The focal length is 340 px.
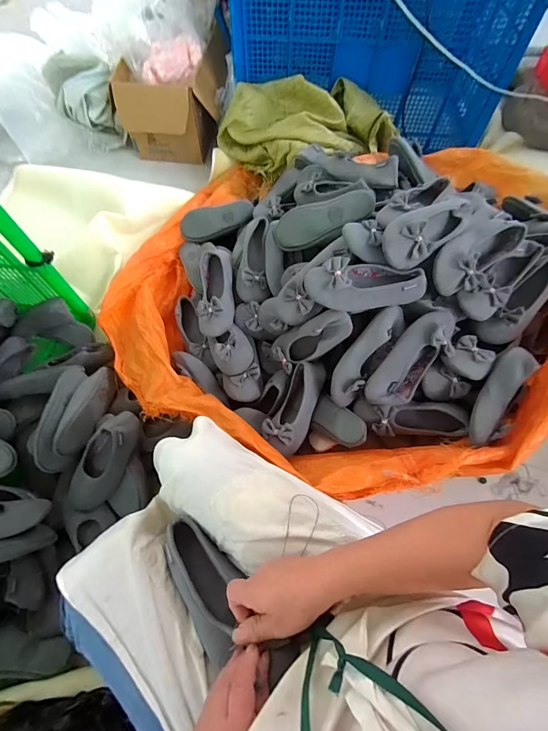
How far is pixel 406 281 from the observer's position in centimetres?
65.5

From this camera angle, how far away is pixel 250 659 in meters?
0.349

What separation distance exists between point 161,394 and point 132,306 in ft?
1.117

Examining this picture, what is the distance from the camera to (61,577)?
42.7 cm

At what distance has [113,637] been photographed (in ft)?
1.286

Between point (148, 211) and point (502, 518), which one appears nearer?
point (502, 518)

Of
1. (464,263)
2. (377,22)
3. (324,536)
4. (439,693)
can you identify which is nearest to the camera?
(439,693)

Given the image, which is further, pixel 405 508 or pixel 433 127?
pixel 433 127

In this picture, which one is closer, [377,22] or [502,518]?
[502,518]

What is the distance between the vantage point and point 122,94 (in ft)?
4.082

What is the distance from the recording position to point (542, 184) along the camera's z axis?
1.018 m

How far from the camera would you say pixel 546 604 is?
22.4 centimetres

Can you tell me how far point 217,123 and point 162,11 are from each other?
0.436m

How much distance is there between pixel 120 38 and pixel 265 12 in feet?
1.856

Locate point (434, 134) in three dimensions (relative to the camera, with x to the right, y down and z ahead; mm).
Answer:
(686, -985, 1438)

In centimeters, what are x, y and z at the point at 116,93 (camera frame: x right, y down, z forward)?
(-58.2, -100.1, 124.1)

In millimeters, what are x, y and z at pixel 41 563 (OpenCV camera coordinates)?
(-510, 432, 737)

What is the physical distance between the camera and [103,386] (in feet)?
2.732

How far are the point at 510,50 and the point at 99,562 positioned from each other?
1.857m

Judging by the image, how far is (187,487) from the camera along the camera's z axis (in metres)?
0.465

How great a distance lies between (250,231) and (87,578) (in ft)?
2.652

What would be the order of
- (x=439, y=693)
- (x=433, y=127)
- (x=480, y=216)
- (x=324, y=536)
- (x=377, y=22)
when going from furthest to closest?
1. (x=433, y=127)
2. (x=377, y=22)
3. (x=480, y=216)
4. (x=324, y=536)
5. (x=439, y=693)

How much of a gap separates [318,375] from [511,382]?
37.9 cm
